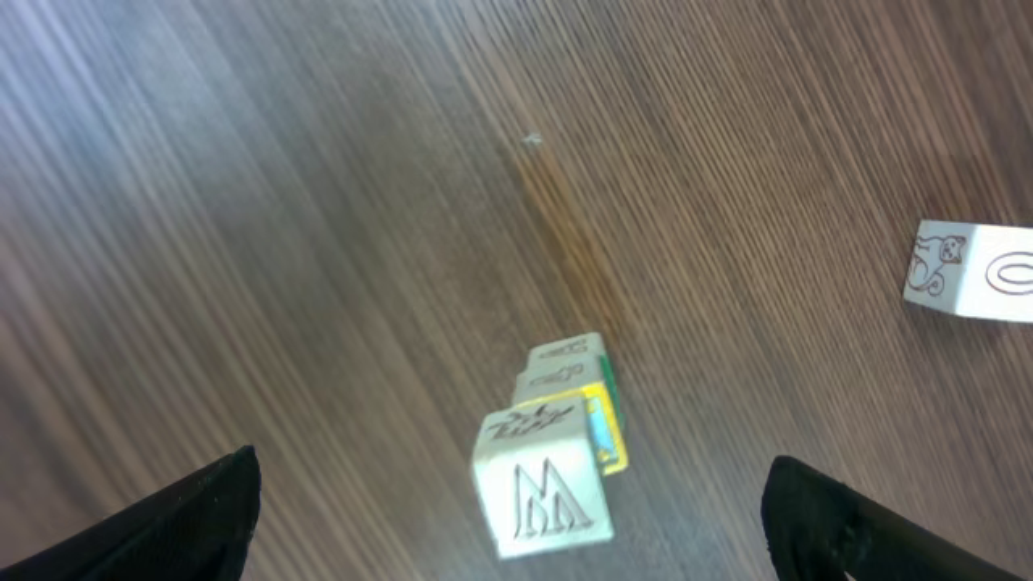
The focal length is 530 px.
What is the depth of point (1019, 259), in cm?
16.6
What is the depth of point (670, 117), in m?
0.20
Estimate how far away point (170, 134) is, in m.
0.21
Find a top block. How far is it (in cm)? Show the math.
Location: (970, 268)
Edge pixels: (967, 315), (975, 225)
Apparent size = √((975 − 967)² + (315 − 225)²) = 90 px
Actual size ≈ 2.9 cm
Distance from the camera = focal length × actual size / apparent size = 530 × 2.9 / 90 = 17.1 cm
